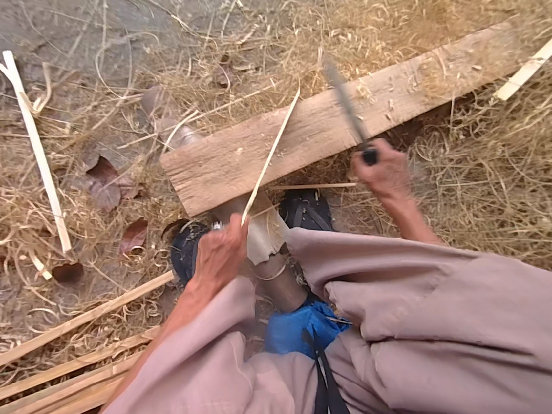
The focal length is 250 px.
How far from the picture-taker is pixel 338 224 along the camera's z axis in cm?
60.4

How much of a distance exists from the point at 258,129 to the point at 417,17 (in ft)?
1.528

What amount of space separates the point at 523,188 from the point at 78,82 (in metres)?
1.028

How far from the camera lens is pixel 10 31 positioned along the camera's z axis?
1.722ft

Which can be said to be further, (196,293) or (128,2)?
(128,2)

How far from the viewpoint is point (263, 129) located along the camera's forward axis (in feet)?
1.563

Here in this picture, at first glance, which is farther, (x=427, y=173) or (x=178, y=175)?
(x=427, y=173)

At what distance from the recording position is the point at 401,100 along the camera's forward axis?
54.0 cm

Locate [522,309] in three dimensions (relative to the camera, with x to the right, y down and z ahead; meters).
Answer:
(0.136, 0.057, 0.135)

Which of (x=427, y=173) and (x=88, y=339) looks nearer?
(x=88, y=339)

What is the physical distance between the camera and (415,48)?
1.872ft

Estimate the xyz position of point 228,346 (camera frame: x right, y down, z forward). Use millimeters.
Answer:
(-51, 151, 265)

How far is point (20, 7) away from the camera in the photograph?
0.527 metres

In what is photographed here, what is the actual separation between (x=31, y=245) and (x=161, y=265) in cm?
25.4

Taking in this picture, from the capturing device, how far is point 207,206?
0.453 meters

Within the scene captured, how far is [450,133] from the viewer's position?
612 millimetres

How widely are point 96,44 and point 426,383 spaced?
0.793 metres

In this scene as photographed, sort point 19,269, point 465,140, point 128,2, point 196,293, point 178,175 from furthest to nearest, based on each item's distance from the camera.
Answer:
point 465,140, point 128,2, point 19,269, point 178,175, point 196,293

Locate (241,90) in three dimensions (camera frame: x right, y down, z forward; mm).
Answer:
(-80, -274, 575)

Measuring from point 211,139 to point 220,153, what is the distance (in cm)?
2.9

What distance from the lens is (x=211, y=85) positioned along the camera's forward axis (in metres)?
0.580

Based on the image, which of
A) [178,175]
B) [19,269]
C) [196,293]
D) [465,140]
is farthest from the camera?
[465,140]

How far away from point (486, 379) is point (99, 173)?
2.124 feet
